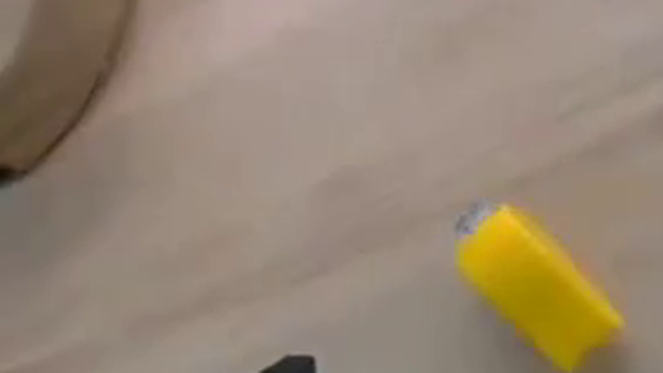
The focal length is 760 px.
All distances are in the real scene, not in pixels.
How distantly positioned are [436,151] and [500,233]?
0.132ft

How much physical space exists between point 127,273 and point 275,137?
0.210ft

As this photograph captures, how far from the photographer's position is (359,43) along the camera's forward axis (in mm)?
212

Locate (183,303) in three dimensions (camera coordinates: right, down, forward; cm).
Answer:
(-4.3, 3.5, 22.9)

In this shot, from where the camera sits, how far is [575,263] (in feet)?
0.580

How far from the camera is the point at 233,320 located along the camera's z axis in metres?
0.221

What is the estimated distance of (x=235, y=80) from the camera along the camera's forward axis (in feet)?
0.755

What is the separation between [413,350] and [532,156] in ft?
0.192

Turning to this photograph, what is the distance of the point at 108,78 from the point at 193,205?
0.171 ft

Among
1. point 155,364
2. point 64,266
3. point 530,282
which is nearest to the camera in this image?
point 530,282

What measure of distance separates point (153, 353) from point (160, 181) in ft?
0.168

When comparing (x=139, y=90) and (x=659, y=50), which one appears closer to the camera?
(x=659, y=50)

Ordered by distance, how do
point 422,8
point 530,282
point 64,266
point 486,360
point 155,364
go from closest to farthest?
1. point 530,282
2. point 486,360
3. point 422,8
4. point 155,364
5. point 64,266

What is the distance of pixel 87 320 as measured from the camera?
0.245 metres

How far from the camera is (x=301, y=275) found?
0.212 m

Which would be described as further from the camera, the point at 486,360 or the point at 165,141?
the point at 165,141

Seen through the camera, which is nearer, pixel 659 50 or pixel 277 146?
pixel 659 50

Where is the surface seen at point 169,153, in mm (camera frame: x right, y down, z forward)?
(-47, -9, 238)

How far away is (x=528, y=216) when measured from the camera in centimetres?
18.4

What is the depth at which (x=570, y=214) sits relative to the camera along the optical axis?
17.9cm

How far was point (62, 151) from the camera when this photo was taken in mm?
258

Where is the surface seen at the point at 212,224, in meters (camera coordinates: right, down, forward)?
(-0.034, 0.011, 0.228)

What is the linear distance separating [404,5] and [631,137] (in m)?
0.071
